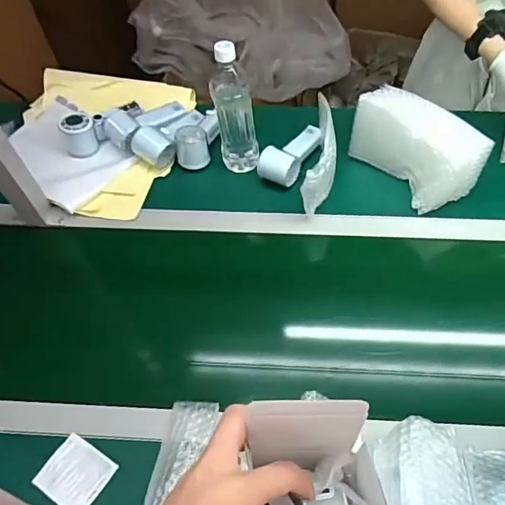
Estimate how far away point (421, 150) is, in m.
0.742
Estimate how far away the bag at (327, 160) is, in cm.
77.3
